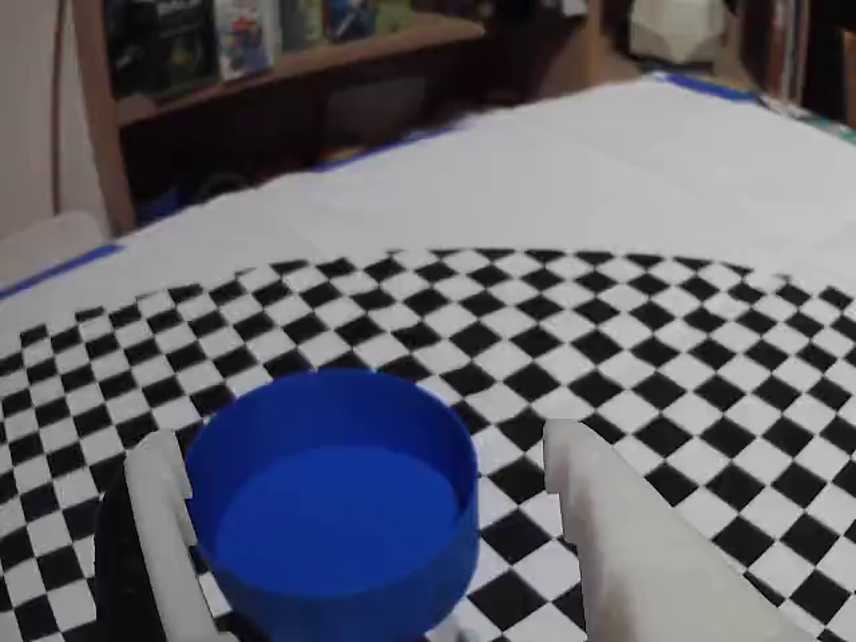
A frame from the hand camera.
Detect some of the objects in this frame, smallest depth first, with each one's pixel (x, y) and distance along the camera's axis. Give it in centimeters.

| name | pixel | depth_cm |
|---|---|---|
| black white checkered mat | [729, 388] | 31.2 |
| game case | [162, 50] | 72.1 |
| game case | [241, 27] | 76.1 |
| wooden shelf | [428, 30] | 95.9 |

